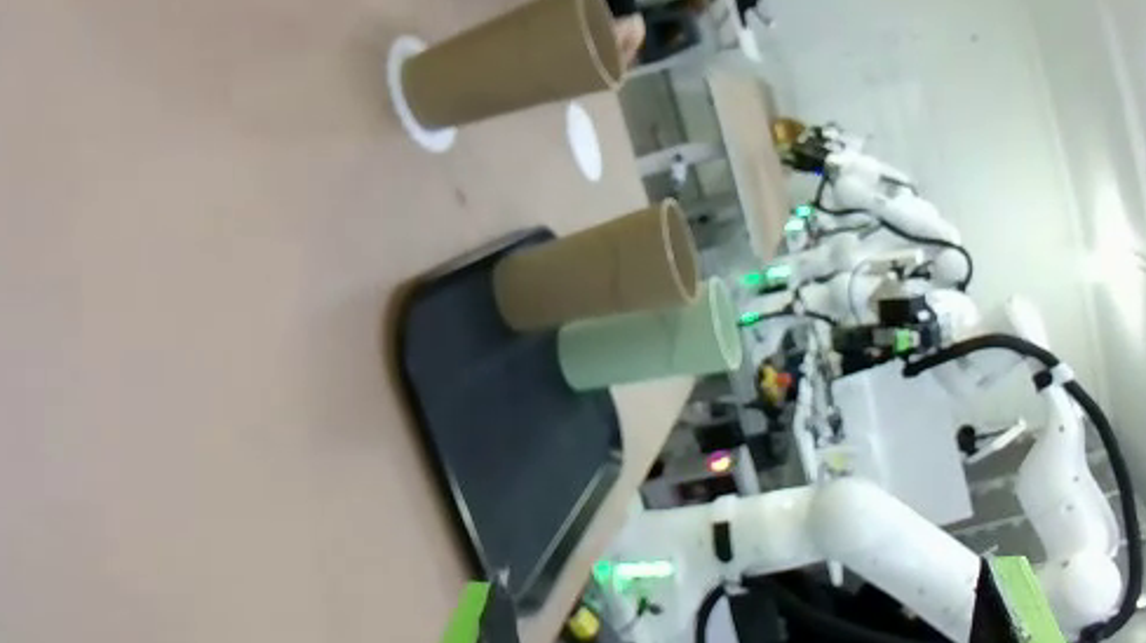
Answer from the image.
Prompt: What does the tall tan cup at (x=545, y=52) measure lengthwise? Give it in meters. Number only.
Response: 0.167

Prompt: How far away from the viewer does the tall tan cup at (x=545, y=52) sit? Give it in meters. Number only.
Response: 0.591

